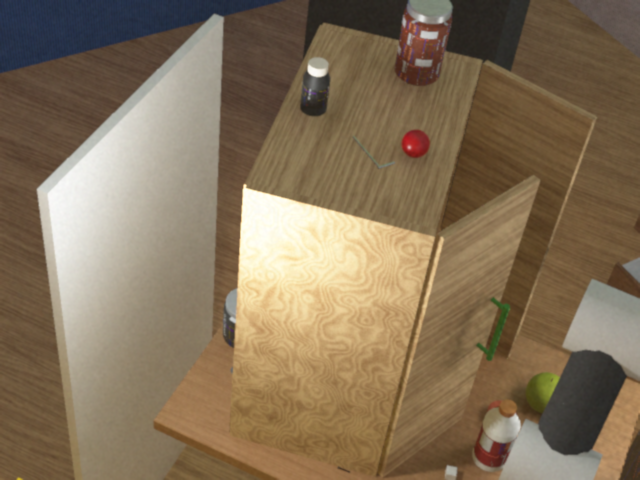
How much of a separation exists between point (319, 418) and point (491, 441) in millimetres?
316

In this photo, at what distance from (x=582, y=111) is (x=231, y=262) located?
1787 mm

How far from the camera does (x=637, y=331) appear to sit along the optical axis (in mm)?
1449

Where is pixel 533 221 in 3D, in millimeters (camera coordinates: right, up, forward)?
(382, 33, 1910)

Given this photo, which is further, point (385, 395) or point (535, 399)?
point (535, 399)

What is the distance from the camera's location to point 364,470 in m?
1.94

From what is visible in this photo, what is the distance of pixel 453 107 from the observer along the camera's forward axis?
1.70 m

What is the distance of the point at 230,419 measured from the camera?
1948 mm

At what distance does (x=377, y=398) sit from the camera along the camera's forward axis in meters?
1.78

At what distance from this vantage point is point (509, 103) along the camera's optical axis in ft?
5.90

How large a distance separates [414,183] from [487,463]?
0.65 metres

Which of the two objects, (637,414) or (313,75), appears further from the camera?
(637,414)

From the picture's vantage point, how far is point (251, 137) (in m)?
3.77

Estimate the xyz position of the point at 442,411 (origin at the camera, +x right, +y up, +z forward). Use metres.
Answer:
(0.223, -0.312, 1.941)

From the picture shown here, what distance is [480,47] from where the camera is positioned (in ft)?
10.02

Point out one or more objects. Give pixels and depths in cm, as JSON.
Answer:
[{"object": "ball", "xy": [415, 143], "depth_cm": 157.3}]

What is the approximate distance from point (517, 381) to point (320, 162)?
0.78 metres

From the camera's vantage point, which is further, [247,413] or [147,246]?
[147,246]
